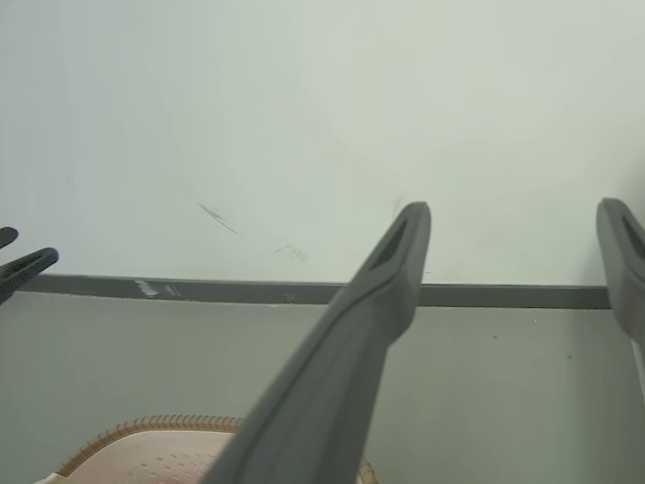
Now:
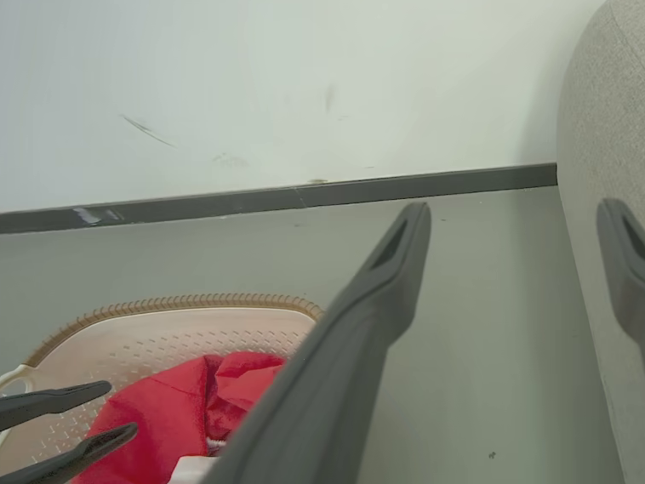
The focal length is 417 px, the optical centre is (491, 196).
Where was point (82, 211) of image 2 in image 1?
[143, 283]
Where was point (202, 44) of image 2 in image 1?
[286, 149]
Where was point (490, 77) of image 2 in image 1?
[561, 200]
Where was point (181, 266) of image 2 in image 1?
[226, 355]
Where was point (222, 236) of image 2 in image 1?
[270, 325]
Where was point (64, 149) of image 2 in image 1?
[139, 226]
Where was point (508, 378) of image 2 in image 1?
out of view
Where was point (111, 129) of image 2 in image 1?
[185, 214]
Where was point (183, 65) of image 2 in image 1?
[264, 166]
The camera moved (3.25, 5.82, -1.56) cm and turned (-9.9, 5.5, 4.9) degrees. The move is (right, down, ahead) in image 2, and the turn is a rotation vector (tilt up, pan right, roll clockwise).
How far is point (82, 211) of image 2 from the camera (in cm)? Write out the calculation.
Same point in image 1: (143, 283)
Lens distortion: too large to triangulate
Depth ~ 63.5 cm
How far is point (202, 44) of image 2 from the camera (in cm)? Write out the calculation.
Same point in image 1: (286, 149)
Lens distortion: too large to triangulate
Depth ~ 45.4 cm
